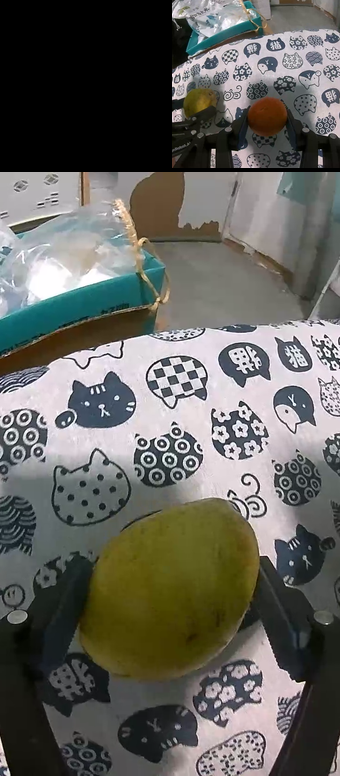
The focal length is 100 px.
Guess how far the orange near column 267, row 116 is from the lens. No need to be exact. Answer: 9 centimetres
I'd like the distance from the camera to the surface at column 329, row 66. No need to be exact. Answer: 15 centimetres
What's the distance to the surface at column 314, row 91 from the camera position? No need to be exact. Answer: 15 centimetres
